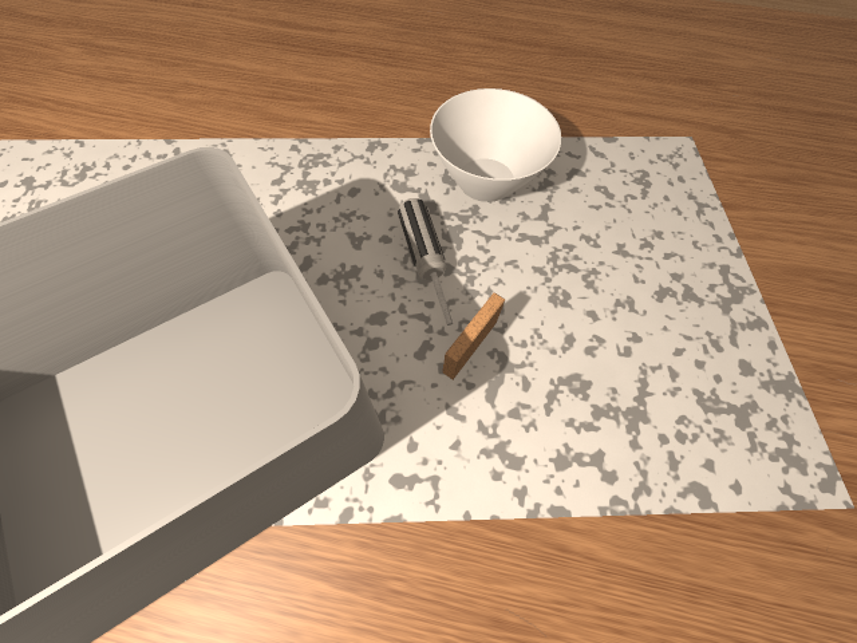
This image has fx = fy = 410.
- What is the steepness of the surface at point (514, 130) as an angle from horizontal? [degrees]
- ~62°
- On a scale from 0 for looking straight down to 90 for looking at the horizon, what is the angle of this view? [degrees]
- ~26°
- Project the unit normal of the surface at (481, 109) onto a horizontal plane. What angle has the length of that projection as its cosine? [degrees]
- ~26°
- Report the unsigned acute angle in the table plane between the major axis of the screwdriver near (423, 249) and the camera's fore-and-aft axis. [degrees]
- ~17°
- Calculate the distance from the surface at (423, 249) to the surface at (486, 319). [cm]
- ~7.3cm
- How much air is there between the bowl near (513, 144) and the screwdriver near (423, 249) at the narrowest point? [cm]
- ~2.9cm
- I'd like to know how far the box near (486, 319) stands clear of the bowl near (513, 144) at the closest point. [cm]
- ~8.2cm
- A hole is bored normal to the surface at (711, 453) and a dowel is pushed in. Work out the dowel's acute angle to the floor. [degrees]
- ~90°
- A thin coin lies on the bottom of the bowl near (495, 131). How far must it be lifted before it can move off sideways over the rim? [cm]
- ~4.7cm
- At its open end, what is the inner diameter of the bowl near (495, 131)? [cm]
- ~9.4cm
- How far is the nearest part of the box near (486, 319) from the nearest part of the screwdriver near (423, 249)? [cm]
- ~1.3cm
